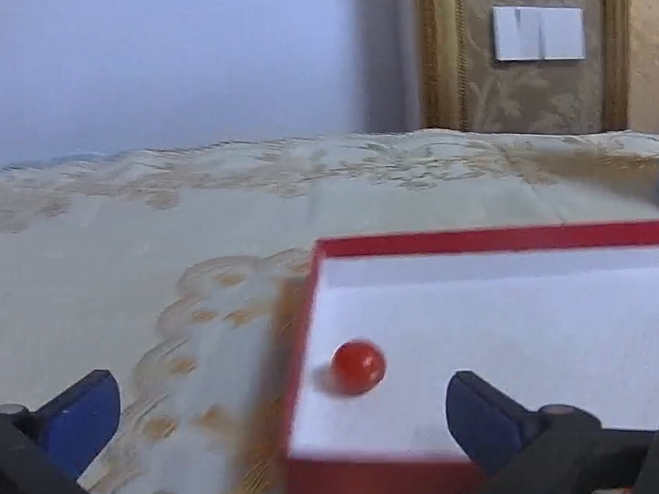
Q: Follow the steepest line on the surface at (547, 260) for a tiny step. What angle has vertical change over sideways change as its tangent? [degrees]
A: 72 degrees
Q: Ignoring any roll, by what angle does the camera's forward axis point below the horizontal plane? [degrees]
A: 26 degrees
